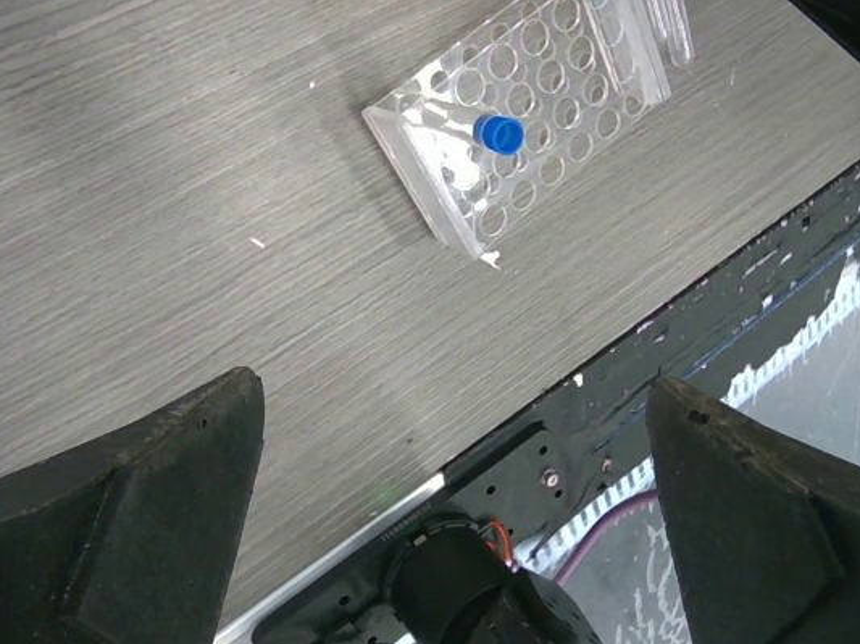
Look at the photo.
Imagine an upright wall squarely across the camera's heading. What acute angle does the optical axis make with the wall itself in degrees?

36°

